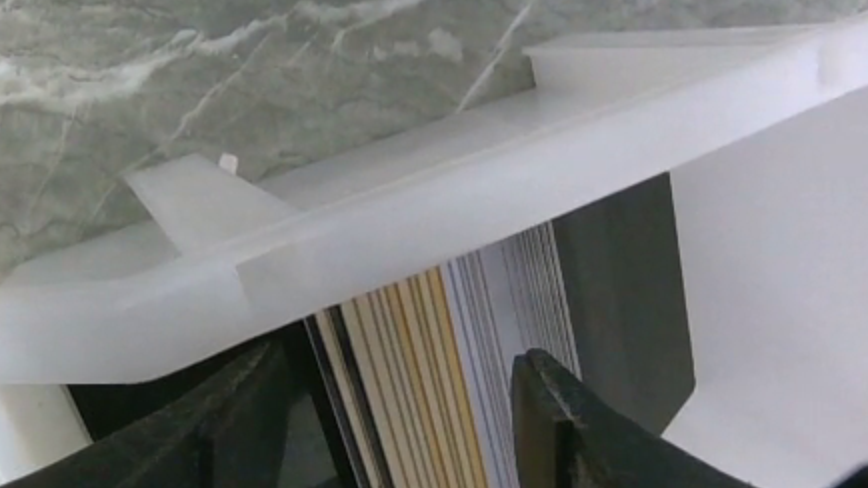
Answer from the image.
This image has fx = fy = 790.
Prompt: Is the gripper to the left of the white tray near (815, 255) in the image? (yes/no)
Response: Yes.

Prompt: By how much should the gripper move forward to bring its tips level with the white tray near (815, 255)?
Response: 3.0 centimeters.

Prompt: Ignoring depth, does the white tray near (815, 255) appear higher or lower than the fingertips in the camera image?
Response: Higher.

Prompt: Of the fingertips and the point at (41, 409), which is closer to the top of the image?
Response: The fingertips.

